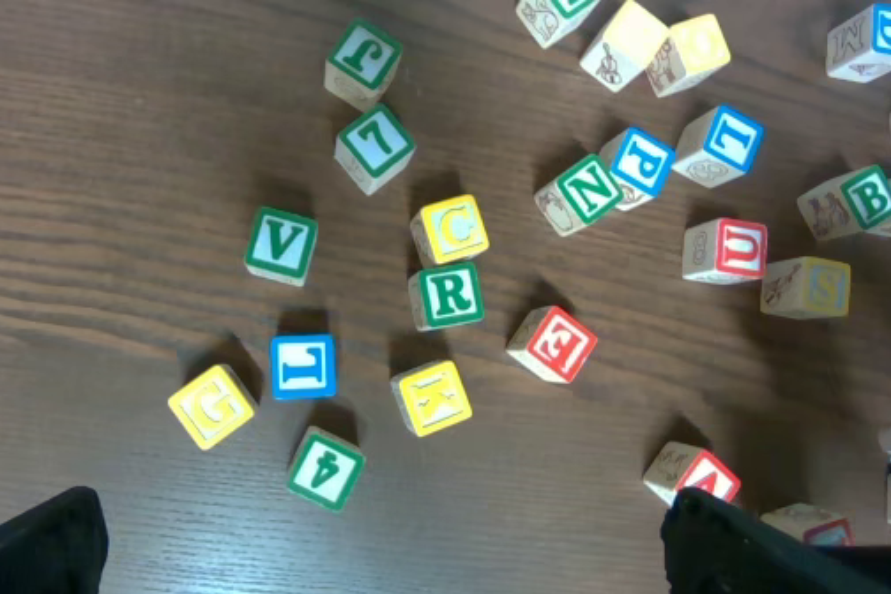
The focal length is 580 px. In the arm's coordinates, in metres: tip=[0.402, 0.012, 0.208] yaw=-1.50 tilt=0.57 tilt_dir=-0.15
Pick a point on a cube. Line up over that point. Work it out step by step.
Cube: at (872, 43)
Going straight down, the gripper lands at: (321, 426)
Error right in the image: about 0.315 m
Error up in the image: about 0.221 m
Image right, in the arm's axes = (cos(yaw), sin(yaw)) = (cos(-1.50), sin(-1.50)) = (0.071, -0.997)
Image up, in the arm's axes = (-sin(yaw), cos(yaw)) = (0.997, 0.071)
Move = error right * image right + error up * image up = 0.315 * (0.071, -0.997) + 0.221 * (0.997, 0.071) = (0.243, -0.298) m
Goal = tip + move = (0.402, 0.012) + (0.243, -0.298) = (0.645, -0.286) m
Distance to move = sqrt(0.243^2 + (-0.298)^2) = 0.385 m
Lined up before moving (within 0.02 m)? 0.385 >= 0.02, so no
